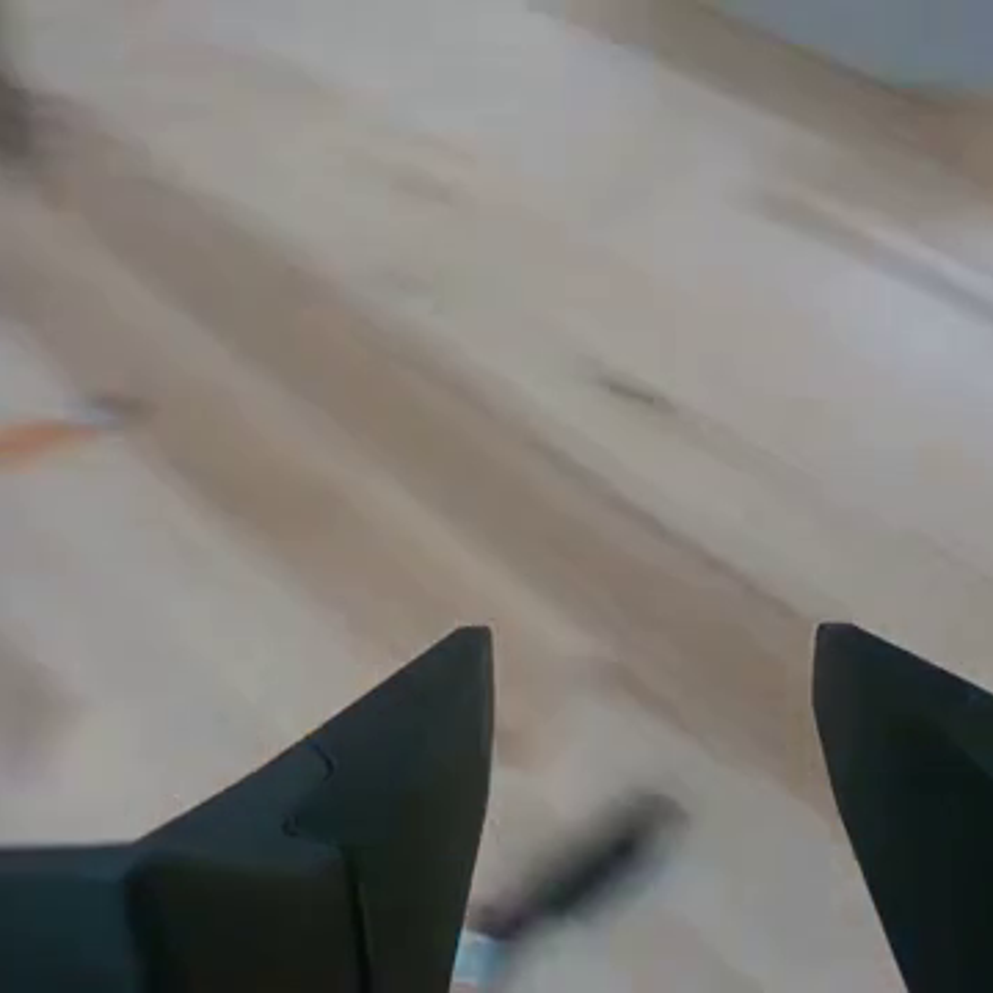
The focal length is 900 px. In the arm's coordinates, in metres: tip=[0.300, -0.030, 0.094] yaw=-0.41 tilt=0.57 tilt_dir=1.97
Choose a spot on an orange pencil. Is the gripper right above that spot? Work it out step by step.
Orange pencil: at (28, 439)
Going straight down, the gripper lands at: (810, 592)
Offset right in the image ~ -0.273 m
Offset up in the image ~ 0.045 m
Image right, in the arm's axes = (cos(yaw), sin(yaw)) = (cos(-0.41), sin(-0.41)) = (0.917, -0.399)
Image up, in the arm's axes = (-sin(yaw), cos(yaw)) = (0.399, 0.917)
Move = offset right * image right + offset up * image up = -0.273 * (0.917, -0.399) + 0.045 * (0.399, 0.917) = (-0.232, 0.150) m
Goal = tip + move = (0.300, -0.030) + (-0.232, 0.150) = (0.068, 0.120) m
Distance to move = sqrt((-0.232)**2 + 0.150**2) = 0.276 m
Lined up (within 0.02 m)? 0.276 >= 0.02, so no
